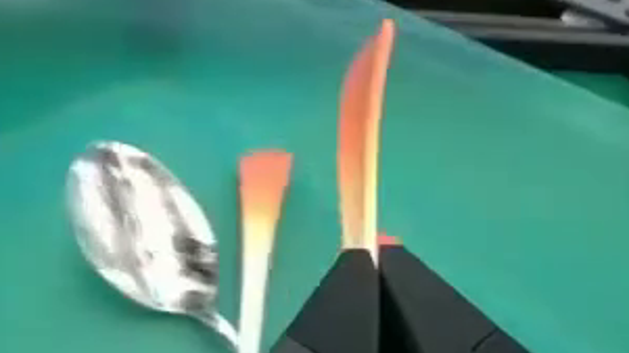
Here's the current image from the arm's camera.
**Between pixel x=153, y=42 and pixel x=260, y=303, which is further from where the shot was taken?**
Pixel x=153, y=42

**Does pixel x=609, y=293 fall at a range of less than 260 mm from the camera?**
Yes

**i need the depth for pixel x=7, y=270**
184 mm

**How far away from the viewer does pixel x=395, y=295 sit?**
85 mm

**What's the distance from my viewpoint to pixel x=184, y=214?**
194 mm

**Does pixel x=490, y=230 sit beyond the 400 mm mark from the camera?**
No

